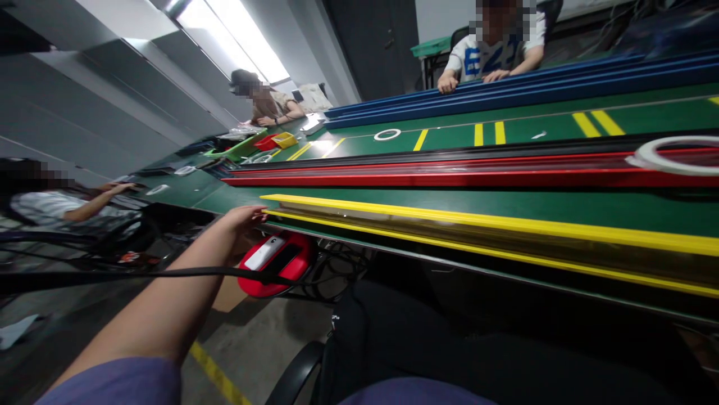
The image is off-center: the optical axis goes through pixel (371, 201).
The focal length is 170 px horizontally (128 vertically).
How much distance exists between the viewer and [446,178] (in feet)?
1.231

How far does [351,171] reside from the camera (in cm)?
51.9

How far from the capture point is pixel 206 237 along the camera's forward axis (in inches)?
13.43

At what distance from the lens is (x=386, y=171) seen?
1.543ft

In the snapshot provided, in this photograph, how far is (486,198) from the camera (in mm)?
339

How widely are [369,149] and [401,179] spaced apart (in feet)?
1.256

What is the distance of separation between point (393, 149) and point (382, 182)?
0.339 metres

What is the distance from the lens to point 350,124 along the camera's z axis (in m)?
0.920

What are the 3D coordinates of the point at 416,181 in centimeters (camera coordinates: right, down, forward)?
(10.5, -6.1, 40.8)

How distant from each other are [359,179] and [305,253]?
0.403 meters

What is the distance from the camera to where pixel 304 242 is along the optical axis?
2.073ft

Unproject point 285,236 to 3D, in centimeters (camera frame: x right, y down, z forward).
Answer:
(-33.3, 18.1, 66.8)

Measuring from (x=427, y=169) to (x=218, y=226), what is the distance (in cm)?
50.0

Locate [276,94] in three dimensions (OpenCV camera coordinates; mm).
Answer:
(-776, -1153, 1413)

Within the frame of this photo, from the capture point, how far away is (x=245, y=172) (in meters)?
0.778

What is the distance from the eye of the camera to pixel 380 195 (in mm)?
435
